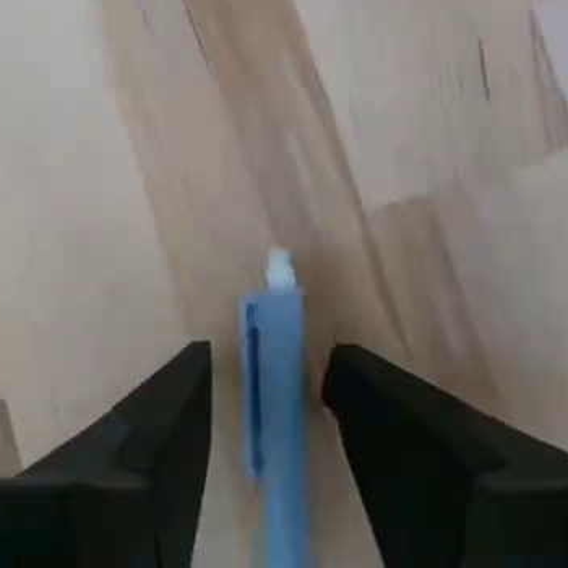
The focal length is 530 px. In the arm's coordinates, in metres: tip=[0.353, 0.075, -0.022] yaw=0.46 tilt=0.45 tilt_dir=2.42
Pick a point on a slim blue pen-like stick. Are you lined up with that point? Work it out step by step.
Slim blue pen-like stick: at (271, 396)
Going straight down, the gripper lands at: (279, 366)
Error right in the picture ≈ -0.001 m
Error up in the picture ≈ -0.007 m
Picture right, in the arm's axes = (cos(yaw), sin(yaw)) = (cos(0.46), sin(0.46)) = (0.896, 0.444)
Picture up, in the arm's axes = (-sin(yaw), cos(yaw)) = (-0.444, 0.896)
Move = error right · picture right + error up · picture up = -0.001 · (0.896, 0.444) + (-0.007) · (-0.444, 0.896) = (0.002, -0.007) m
New position = tip + move = (0.353, 0.075) + (0.002, -0.007) = (0.355, 0.068) m
Distance to move = √(0.002² + (-0.007)²) = 0.007 m
Lined up (within 0.02 m)? 0.007 < 0.02, so yes
